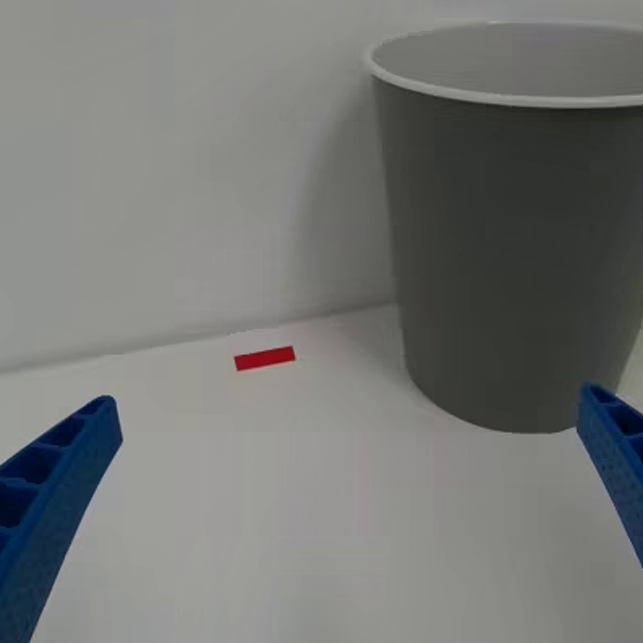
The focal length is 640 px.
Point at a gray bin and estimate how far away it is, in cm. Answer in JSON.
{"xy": [533, 212], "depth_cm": 33.0}
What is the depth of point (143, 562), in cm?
33.9
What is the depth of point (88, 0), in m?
0.393
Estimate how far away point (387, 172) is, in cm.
39.6
